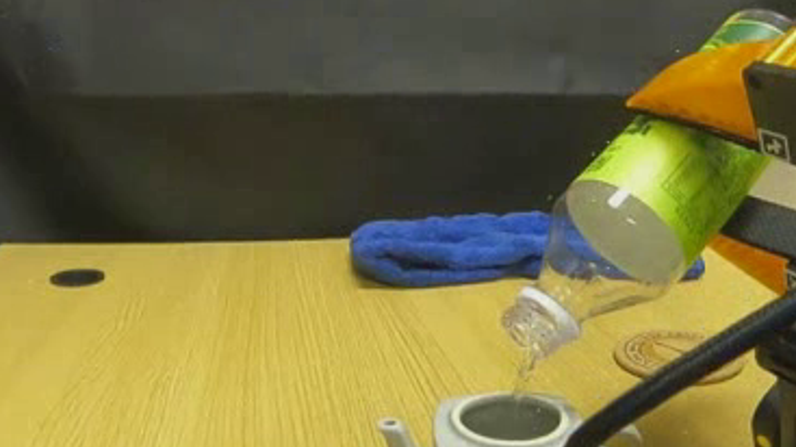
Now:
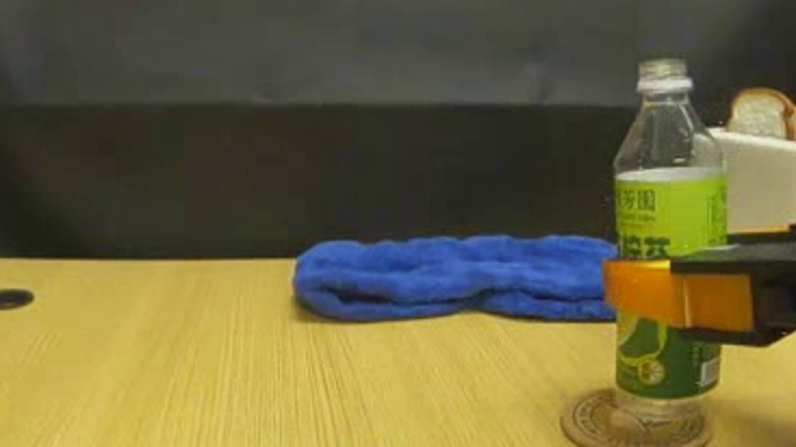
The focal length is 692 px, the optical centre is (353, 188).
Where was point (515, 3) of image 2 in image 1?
[540, 2]
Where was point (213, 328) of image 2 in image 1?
[283, 295]
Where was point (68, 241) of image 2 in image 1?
[123, 226]
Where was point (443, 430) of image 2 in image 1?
[514, 368]
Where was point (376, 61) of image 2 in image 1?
[416, 55]
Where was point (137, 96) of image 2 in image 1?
[193, 87]
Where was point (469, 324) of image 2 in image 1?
[518, 286]
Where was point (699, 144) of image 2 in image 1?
moved
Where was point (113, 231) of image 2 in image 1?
[168, 214]
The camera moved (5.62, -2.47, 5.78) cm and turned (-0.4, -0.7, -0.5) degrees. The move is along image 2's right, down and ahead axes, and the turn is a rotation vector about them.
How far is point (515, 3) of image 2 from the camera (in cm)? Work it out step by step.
Same point in image 1: (540, 2)
Lens distortion: too large to triangulate
Depth by eye ≈ 67.6 cm
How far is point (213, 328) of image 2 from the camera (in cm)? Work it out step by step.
Same point in image 1: (283, 295)
Lens distortion: too large to triangulate
Depth by eye ≈ 52.3 cm
